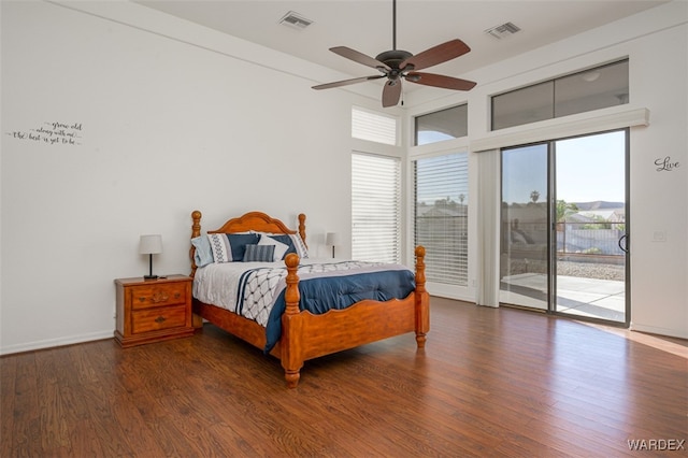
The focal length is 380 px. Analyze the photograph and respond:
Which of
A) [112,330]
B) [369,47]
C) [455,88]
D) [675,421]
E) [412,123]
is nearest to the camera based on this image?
[675,421]

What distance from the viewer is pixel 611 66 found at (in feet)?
14.6

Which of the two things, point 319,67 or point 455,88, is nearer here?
point 455,88

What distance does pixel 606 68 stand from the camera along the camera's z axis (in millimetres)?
4477

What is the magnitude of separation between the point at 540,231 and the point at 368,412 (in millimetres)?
3762

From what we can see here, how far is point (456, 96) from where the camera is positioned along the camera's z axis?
5.90 m

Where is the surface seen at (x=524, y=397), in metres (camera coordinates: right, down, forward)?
(1.17, 1.09, 2.50)

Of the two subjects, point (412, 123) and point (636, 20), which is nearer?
point (636, 20)

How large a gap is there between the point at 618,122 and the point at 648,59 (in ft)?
2.27

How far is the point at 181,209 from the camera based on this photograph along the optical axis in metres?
4.36

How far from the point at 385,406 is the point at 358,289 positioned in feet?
3.34

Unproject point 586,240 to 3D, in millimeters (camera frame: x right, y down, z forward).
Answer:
(2889, 135, 4586)

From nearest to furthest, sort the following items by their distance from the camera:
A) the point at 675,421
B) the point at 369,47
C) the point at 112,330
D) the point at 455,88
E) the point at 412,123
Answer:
the point at 675,421
the point at 455,88
the point at 112,330
the point at 369,47
the point at 412,123

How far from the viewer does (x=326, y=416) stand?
88.9 inches

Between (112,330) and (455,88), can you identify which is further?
(112,330)

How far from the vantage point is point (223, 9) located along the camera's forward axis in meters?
4.12

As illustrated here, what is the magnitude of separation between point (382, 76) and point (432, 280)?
3.97 metres

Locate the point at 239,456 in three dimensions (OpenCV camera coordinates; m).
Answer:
(-0.51, 1.10, 1.86)

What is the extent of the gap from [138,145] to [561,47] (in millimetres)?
5097

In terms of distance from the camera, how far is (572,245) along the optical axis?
186 inches

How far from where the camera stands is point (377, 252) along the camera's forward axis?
20.7 ft

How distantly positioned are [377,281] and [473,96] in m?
3.72

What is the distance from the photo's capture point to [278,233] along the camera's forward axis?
4.95m
